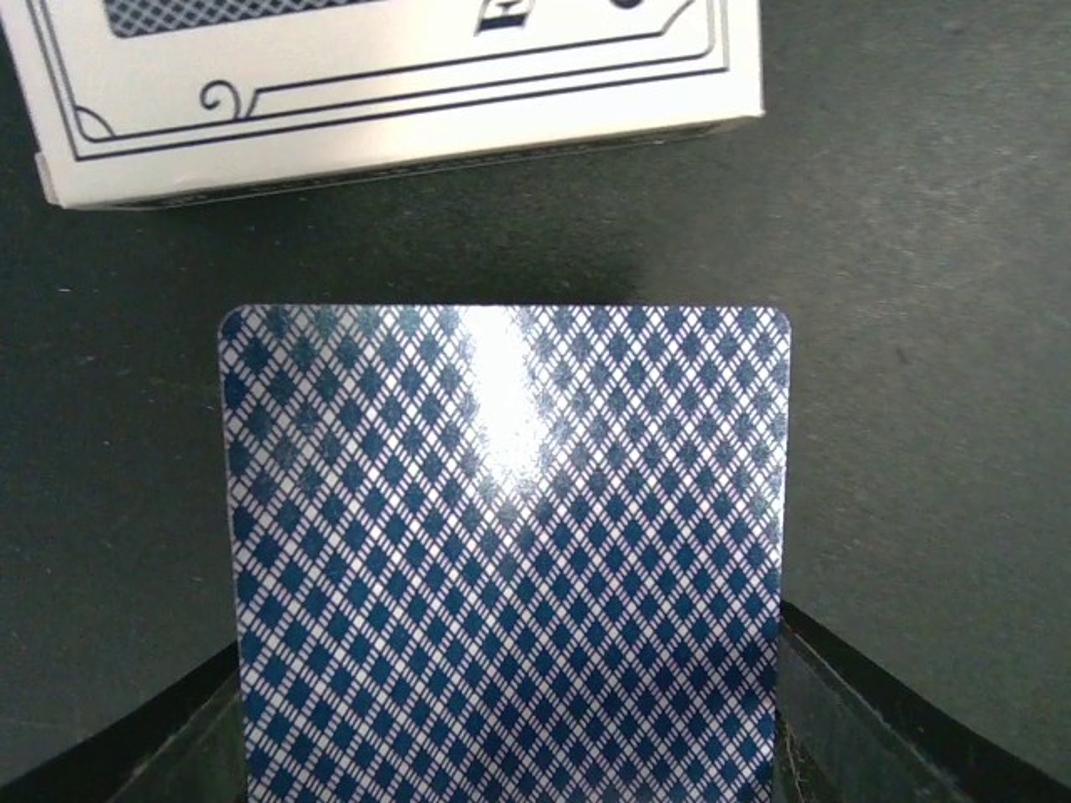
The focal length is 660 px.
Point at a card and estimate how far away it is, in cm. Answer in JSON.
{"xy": [507, 511], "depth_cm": 7.0}
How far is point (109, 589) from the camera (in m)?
0.119
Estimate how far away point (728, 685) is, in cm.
7.9
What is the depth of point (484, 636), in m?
0.071
